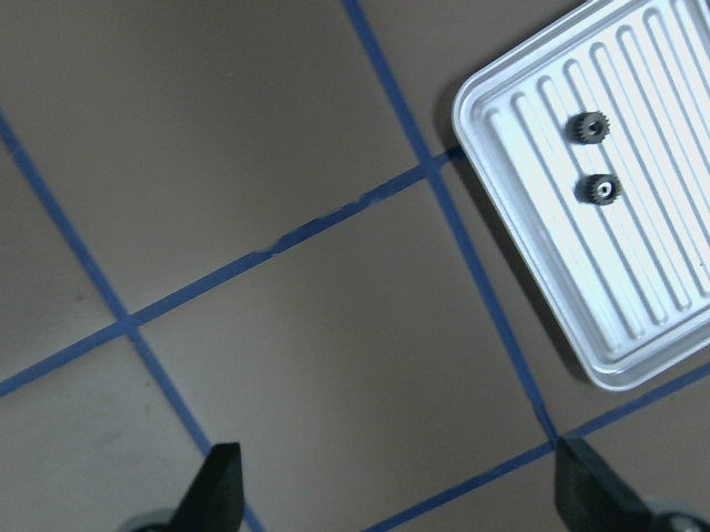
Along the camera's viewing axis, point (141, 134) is 0.340 m out.
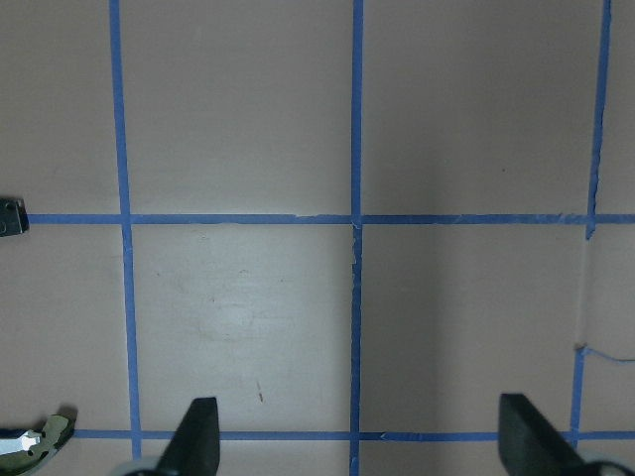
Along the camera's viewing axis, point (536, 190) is 0.471 m out.
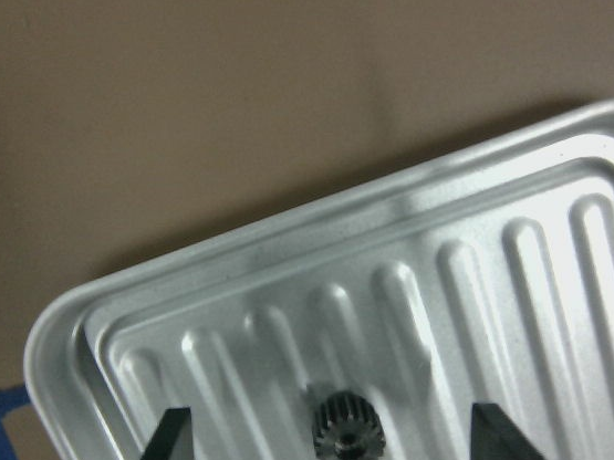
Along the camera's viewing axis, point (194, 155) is 0.143 m out.
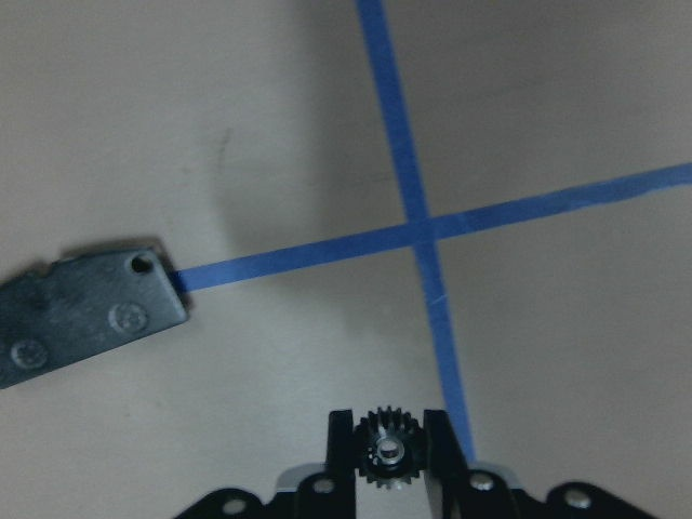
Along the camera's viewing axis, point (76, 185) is 0.191 m out.
